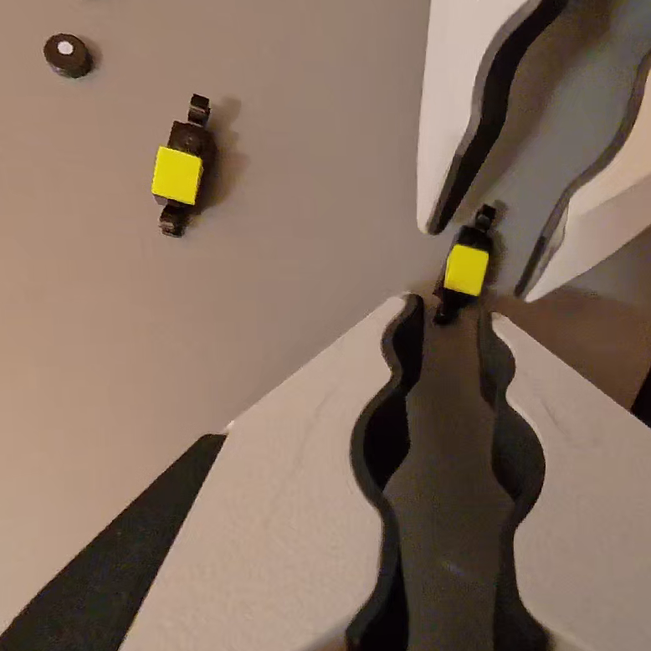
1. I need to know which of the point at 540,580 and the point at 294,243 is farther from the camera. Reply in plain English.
Farther: the point at 294,243
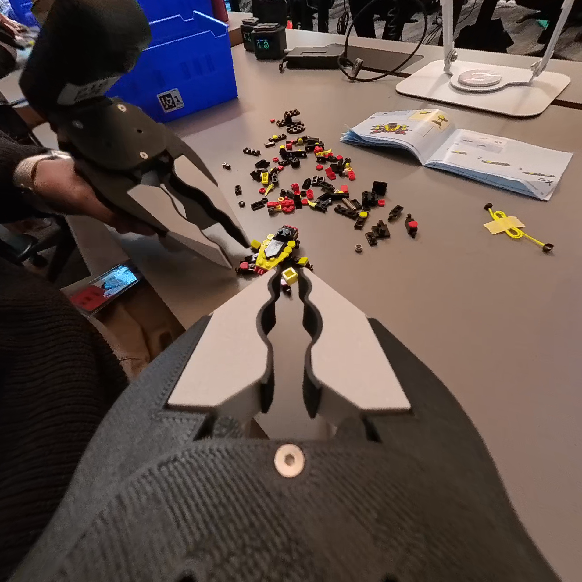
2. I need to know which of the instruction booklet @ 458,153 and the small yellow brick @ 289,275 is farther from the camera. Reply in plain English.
Farther: the instruction booklet
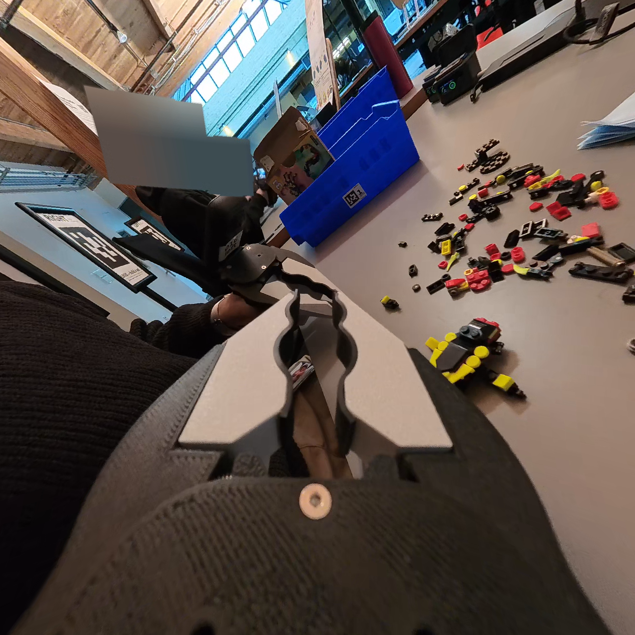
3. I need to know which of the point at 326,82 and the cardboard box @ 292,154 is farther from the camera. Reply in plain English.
Farther: the point at 326,82
